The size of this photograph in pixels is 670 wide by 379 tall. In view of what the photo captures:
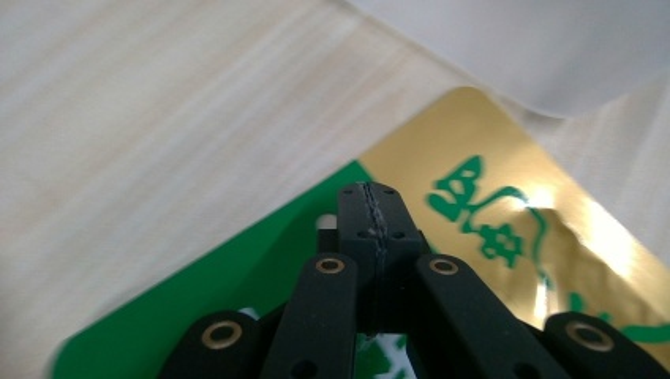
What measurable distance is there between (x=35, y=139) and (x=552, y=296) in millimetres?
184

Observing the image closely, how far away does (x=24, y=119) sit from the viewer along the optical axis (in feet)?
0.393

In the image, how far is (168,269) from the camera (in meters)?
0.107

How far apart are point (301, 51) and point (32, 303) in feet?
0.405

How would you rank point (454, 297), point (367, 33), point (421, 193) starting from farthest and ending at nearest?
1. point (367, 33)
2. point (421, 193)
3. point (454, 297)

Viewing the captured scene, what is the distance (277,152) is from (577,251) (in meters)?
0.112

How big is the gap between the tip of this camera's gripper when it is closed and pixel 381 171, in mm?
19

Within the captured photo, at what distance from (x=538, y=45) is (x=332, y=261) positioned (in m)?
0.142

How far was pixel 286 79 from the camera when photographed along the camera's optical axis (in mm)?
133

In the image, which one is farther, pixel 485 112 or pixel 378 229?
pixel 485 112

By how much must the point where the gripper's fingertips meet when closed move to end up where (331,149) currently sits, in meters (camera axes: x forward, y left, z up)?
(0.011, 0.011, 0.022)

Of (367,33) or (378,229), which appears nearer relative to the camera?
(378,229)

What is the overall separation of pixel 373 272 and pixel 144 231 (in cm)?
7.8

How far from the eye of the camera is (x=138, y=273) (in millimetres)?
106

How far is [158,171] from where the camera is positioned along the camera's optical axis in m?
0.117

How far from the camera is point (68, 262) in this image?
0.105 meters

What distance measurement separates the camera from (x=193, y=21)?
0.139m

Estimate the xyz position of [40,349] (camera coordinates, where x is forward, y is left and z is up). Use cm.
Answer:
(9.7, 8.4, -4.6)

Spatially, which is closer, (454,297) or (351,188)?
(454,297)

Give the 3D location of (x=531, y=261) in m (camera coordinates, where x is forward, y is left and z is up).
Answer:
(0.117, -0.068, -0.025)

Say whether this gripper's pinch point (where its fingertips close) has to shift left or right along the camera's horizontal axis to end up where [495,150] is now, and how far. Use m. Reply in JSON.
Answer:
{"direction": "right", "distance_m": 0.052}

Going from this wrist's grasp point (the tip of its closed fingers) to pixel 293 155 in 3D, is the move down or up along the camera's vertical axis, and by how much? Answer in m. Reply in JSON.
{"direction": "up", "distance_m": 0.020}

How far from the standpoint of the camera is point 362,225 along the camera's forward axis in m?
0.081

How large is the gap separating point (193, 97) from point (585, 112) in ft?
0.513

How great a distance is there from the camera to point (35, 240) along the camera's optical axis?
0.107m

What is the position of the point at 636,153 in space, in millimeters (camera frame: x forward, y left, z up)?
(135, -120, 14)

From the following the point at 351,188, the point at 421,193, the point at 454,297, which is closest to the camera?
the point at 454,297
